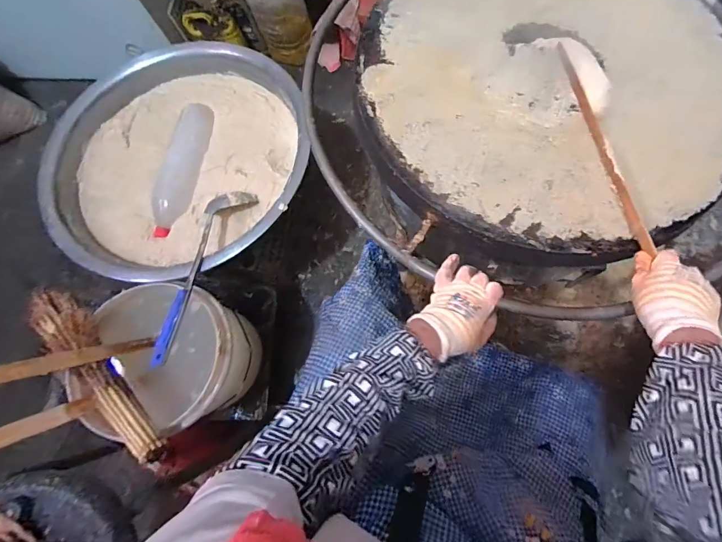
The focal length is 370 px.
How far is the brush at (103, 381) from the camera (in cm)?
61.0
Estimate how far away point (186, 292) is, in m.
0.65
